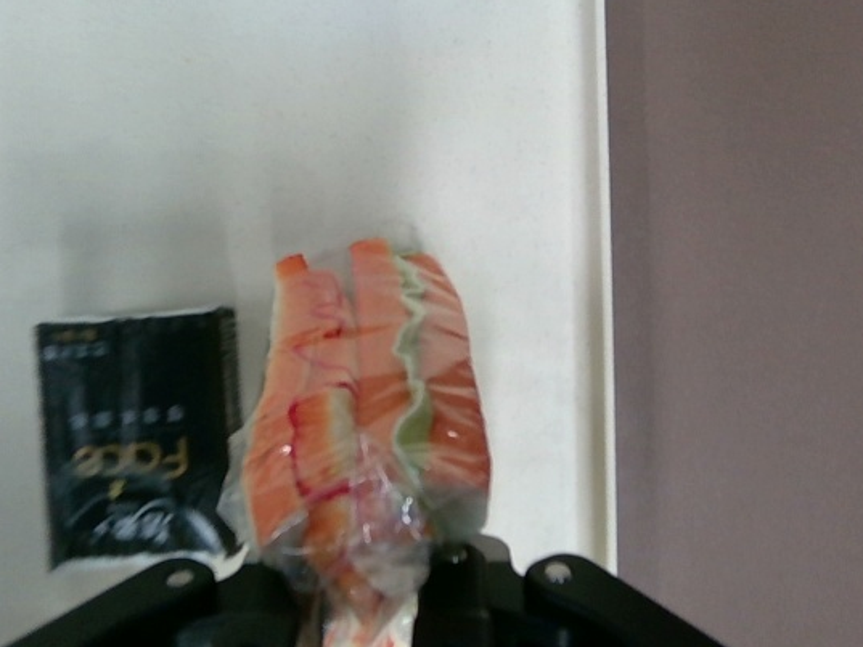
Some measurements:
<question>From the camera's view, which side of the sandwich faces away from the black packet at (126, 458), right or left, so a sideways reach there won't hit the black packet at (126, 458)?</question>
<answer>Right.</answer>
<question>If the image were wrongly displayed as its mirror image, which way would one look from the sandwich to find the black packet at (126, 458), left or right?</question>
<answer>Right.</answer>
<question>If the rule is 'grab the black packet at (126, 458) unless it is closer to the camera than the sandwich', should the black packet at (126, 458) be grabbed?</question>
<answer>Yes.</answer>
<question>Suppose both were swapped for identical balls at the same spots. Which ball would appear larger, the sandwich or the black packet at (126, 458)?</question>
<answer>The sandwich.</answer>
